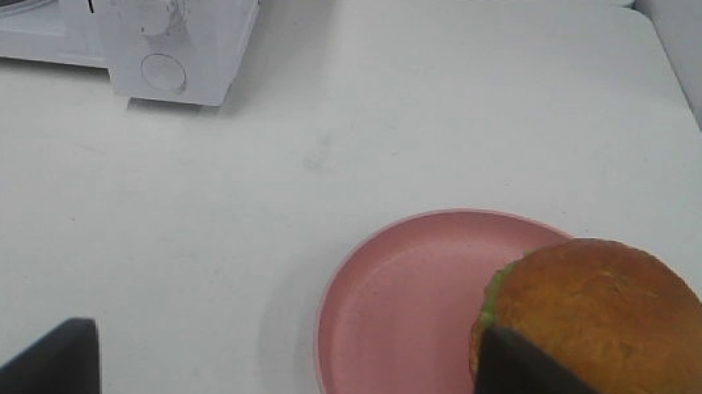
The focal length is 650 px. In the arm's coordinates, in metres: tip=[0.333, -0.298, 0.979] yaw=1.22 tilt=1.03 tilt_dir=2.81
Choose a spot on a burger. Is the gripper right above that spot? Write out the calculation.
Burger: pixel (595, 320)
Going straight down, the gripper lands: below the picture
Gap right in the picture ~ 0.137 m
Gap up in the picture ~ 0.092 m
Picture right, in the arm's axes = (cos(yaw), sin(yaw)) = (cos(1.22), sin(1.22)) = (0.344, 0.939)
Picture up, in the arm's axes = (-sin(yaw), cos(yaw)) = (-0.939, 0.344)
Move = gap right * picture right + gap up * picture up = 0.137 * (0.344, 0.939) + 0.092 * (-0.939, 0.344) = (-0.039, 0.160) m
Goal = tip + move = (0.333, -0.298) + (-0.039, 0.160) = (0.294, -0.138) m
Distance to move = sqrt((-0.039)**2 + 0.160**2) = 0.165 m
Lined up (within 0.02 m)? 0.165 >= 0.02, so no
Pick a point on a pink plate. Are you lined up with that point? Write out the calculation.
Pink plate: pixel (400, 342)
Going straight down, the gripper lands: below the picture
Gap right in the picture ~ 0.063 m
Gap up in the picture ~ 0.123 m
Picture right, in the arm's axes = (cos(yaw), sin(yaw)) = (cos(1.22), sin(1.22)) = (0.344, 0.939)
Picture up, in the arm's axes = (-sin(yaw), cos(yaw)) = (-0.939, 0.344)
Move = gap right * picture right + gap up * picture up = 0.063 * (0.344, 0.939) + 0.123 * (-0.939, 0.344) = (-0.094, 0.101) m
Goal = tip + move = (0.333, -0.298) + (-0.094, 0.101) = (0.239, -0.197) m
Distance to move = sqrt((-0.094)**2 + 0.101**2) = 0.138 m
Lined up (within 0.02 m)? 0.138 >= 0.02, so no
